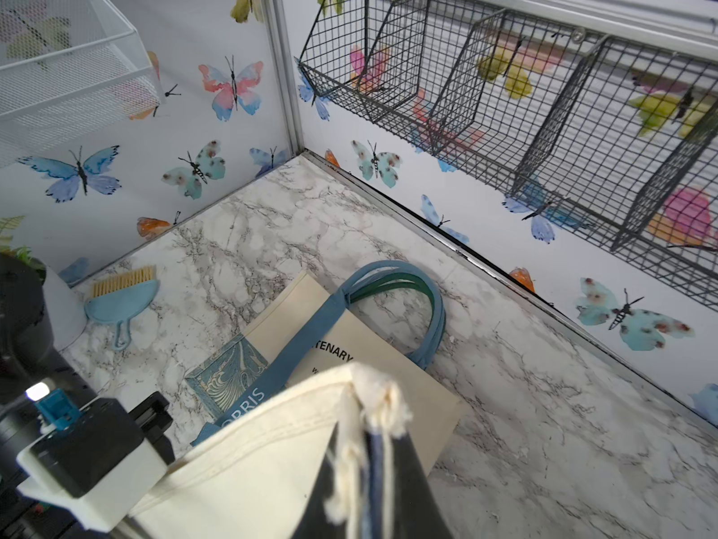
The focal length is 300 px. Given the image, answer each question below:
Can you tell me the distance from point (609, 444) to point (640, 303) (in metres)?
0.201

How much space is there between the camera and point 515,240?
56.0cm

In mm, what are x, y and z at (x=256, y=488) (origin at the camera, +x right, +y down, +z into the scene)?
(-48, 96, 143)

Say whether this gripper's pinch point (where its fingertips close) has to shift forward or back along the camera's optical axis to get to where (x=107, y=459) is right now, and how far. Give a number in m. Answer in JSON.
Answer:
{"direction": "forward", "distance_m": 0.048}

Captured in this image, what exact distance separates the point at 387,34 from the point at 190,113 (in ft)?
1.417

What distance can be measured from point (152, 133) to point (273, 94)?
0.283m

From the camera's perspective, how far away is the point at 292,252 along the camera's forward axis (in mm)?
638

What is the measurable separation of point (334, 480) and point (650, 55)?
444 millimetres

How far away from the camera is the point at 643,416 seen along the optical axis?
462 mm

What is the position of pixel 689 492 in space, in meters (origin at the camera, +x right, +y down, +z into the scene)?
(0.453, 0.285, 0.409)

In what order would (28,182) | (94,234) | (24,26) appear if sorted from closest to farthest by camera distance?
(24,26)
(28,182)
(94,234)

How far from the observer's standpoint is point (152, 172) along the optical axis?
2.125ft

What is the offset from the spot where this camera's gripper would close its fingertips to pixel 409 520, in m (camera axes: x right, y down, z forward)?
(0.008, -0.005, -0.037)

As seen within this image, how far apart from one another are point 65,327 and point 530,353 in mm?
783

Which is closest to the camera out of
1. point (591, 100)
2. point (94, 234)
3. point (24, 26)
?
point (591, 100)

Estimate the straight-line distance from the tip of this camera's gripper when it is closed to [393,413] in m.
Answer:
0.024

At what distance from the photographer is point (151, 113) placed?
0.592m

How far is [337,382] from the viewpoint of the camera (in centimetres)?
9.2

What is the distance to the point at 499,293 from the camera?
0.585 meters

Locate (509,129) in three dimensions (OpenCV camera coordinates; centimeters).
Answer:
(22.7, -19.6, 44.9)

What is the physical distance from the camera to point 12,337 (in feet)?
0.483

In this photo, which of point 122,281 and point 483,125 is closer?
point 483,125

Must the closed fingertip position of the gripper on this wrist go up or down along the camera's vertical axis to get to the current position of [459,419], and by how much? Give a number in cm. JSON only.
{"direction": "down", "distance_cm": 15.4}

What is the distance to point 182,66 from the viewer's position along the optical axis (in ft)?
1.915

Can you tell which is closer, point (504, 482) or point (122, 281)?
point (504, 482)

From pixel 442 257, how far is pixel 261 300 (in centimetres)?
37.4

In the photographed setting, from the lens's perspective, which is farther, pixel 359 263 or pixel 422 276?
pixel 359 263
